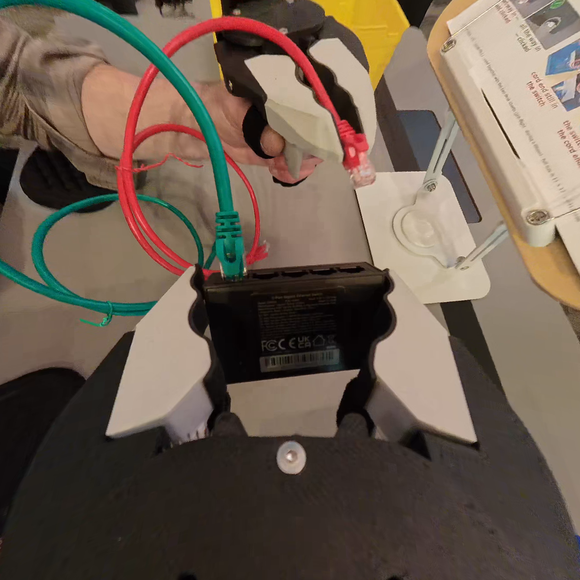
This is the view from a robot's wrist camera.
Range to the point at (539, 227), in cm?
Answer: 17.0
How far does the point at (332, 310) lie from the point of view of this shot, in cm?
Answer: 11.5
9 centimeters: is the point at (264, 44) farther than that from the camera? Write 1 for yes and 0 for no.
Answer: 1
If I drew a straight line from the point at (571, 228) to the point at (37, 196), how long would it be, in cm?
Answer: 55.4
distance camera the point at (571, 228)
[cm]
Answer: 16.7
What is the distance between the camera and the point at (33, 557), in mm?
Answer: 40
